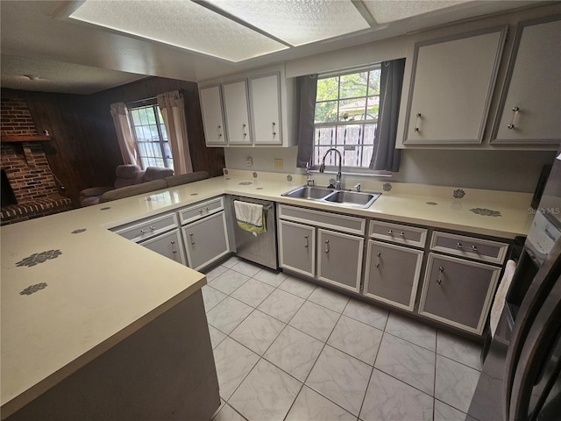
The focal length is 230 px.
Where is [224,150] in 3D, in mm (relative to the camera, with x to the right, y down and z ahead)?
(-775, -836, 3207)

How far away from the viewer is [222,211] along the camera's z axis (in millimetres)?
2551

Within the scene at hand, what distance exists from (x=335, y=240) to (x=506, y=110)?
1.37 m

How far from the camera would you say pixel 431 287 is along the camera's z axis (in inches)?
63.9

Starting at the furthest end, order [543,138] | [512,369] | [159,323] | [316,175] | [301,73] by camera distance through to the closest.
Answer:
1. [316,175]
2. [301,73]
3. [543,138]
4. [159,323]
5. [512,369]

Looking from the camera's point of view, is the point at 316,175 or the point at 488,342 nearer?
the point at 488,342

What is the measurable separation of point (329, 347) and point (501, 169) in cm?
180

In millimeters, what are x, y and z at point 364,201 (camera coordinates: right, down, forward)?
(780, -86, 2145)

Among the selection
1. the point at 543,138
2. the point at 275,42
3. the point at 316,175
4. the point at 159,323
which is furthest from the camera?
the point at 316,175

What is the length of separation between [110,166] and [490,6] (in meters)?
6.36

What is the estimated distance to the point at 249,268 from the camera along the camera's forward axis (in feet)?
8.54

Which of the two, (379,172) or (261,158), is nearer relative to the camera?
(379,172)

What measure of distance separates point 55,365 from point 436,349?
2034 millimetres

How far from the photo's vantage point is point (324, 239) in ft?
6.62

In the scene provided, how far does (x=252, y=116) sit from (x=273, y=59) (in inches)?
22.4

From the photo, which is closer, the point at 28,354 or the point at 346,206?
the point at 28,354

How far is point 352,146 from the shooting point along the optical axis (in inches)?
90.4

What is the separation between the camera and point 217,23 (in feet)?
4.50

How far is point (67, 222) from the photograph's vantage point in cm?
173

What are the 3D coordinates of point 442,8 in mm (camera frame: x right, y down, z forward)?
(898, -1122, 1278)

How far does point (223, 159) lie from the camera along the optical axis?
10.7ft

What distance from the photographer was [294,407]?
1307 millimetres

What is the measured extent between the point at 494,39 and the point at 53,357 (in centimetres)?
247
